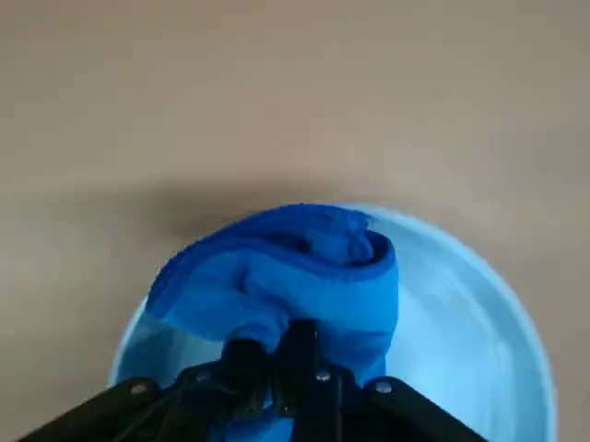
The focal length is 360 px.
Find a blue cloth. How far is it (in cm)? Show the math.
Location: (288, 262)
Edges: (263, 344), (305, 204)
Size in the image = √((305 - 263)² + (344 - 204)²) = 146 px
Actual size ≈ 6.0 cm
Distance = focal length × actual size / size in the image = 360 × 6.0 / 146 = 14.8 cm
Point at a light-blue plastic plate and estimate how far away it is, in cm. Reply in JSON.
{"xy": [467, 349], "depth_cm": 17.1}
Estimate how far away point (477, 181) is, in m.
0.18
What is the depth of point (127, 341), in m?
0.16
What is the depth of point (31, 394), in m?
0.19
